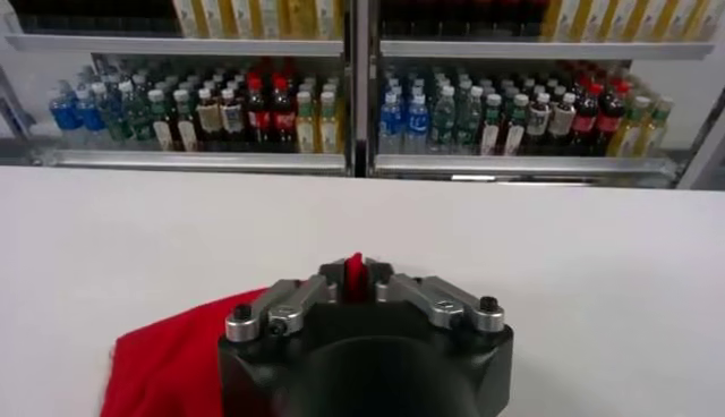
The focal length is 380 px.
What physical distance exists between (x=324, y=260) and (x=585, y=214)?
19.1 cm

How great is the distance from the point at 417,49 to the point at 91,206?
882 millimetres

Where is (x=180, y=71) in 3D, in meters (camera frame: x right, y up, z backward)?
(-0.615, 0.465, -1.233)

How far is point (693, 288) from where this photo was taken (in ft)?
0.710

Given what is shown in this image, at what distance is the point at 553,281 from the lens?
21.9 centimetres

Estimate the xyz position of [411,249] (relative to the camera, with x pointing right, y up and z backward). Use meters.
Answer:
(0.028, -0.023, -0.238)

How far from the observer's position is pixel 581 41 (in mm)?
990

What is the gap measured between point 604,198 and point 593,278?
95mm

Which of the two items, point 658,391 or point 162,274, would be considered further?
point 162,274

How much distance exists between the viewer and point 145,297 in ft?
0.672

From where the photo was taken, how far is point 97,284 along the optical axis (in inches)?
8.31

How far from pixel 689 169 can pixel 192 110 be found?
1.419 m

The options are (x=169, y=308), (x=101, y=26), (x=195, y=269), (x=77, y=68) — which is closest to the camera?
(x=169, y=308)

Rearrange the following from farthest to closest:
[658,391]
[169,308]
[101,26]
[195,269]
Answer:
[101,26] > [195,269] > [169,308] > [658,391]

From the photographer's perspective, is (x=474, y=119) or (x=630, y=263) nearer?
(x=630, y=263)

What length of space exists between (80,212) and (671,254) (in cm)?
40.0

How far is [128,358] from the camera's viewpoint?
0.175 metres

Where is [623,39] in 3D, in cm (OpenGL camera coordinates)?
(68.1, 46.0, -98.7)

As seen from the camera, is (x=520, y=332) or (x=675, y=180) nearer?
(x=520, y=332)

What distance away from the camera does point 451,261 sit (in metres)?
0.231

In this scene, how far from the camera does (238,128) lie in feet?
3.680

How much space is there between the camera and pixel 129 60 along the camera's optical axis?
4.045ft

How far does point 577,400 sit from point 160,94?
48.21 inches
